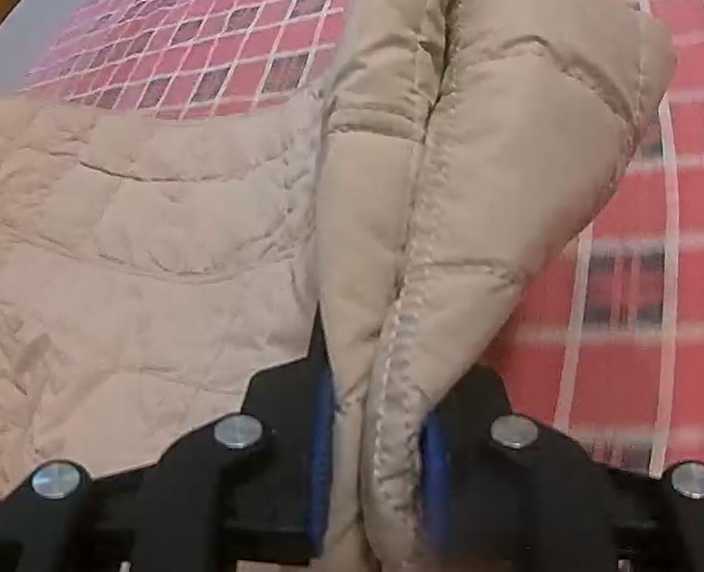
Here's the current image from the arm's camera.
- depth offset the surface at (587, 370) relative to the surface at (666, 537) (centimetres): 20.5
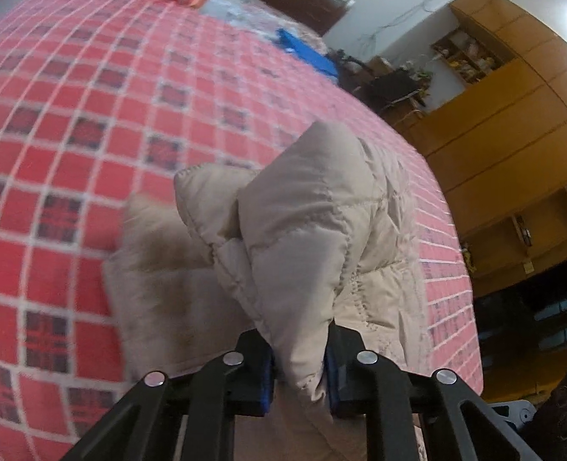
- depth offset the surface at (466, 47) relative to the surface at (175, 329) (centimetres): 165.8
